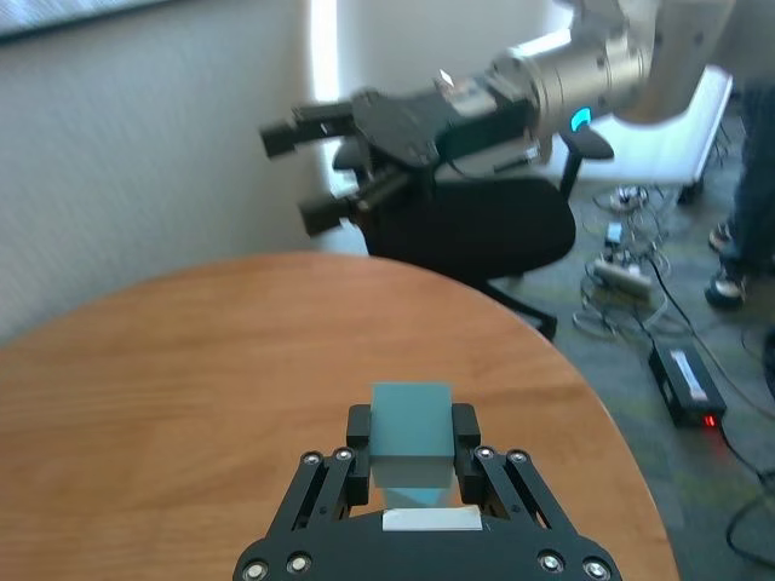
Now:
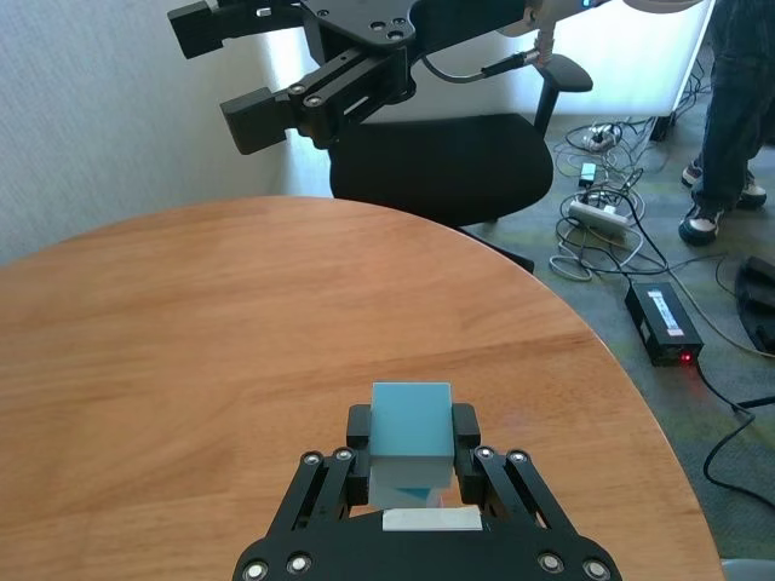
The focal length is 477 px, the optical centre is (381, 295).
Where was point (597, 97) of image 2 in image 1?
[620, 164]
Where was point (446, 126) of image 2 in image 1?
[475, 187]
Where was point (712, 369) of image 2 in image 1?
[737, 434]
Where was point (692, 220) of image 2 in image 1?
[718, 284]
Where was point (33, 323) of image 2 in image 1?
[113, 351]
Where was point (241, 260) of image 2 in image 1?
[288, 307]
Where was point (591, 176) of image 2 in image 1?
[617, 236]
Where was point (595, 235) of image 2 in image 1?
[619, 294]
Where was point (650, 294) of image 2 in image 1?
[674, 355]
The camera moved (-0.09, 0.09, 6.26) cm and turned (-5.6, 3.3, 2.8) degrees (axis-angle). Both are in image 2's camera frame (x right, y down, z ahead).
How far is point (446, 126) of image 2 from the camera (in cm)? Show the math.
Match in image 1: (475, 187)
Lens distortion: small
Corrected for the turn = (475, 187) rotated by (5.6, -3.3, -2.8) degrees = (442, 134)
Parallax in y = 134 - 126 = 8 px, too small to triangulate
Depth: about 127.9 cm
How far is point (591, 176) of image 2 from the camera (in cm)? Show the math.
Match in image 1: (617, 236)
Lens distortion: small
Corrected for the turn = (617, 236) rotated by (5.6, -3.3, -2.8) degrees = (583, 179)
Parallax in x = 583 - 591 = -8 px, too small to triangulate
Depth: about 174.9 cm
